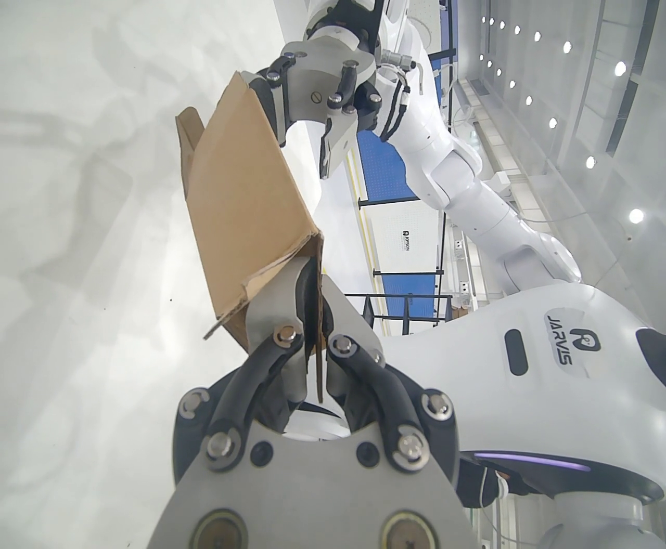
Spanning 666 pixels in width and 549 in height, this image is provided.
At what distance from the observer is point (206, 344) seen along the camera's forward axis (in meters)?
0.336

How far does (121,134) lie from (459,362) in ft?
1.720

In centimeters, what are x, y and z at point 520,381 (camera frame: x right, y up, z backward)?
(26.3, -13.3, -31.0)

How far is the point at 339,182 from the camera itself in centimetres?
280.6

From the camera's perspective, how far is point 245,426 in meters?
0.062

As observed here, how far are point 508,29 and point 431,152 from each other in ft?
23.103

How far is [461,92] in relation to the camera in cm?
515.4

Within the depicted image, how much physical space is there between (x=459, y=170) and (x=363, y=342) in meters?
0.434

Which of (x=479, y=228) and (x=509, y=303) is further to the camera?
(x=479, y=228)

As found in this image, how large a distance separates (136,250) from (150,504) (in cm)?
27.1

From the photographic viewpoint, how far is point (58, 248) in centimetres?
18.4

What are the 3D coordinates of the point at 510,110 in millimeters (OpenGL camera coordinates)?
(3917, 3434, -4758)

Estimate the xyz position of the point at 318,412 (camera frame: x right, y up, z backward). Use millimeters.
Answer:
(-1, -296, -547)

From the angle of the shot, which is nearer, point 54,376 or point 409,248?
point 54,376

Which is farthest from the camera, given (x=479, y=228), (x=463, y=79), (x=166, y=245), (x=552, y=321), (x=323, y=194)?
(x=463, y=79)

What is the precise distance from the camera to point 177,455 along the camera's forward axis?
6.0cm

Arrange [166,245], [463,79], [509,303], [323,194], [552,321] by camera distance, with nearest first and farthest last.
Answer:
[166,245]
[552,321]
[509,303]
[323,194]
[463,79]

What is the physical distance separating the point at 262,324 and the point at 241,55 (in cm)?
49.2

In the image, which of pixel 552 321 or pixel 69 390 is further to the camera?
pixel 552 321

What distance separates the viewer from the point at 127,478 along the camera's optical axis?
0.744ft

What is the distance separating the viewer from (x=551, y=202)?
398.3 centimetres

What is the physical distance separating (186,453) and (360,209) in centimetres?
373.6

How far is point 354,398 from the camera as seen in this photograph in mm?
82
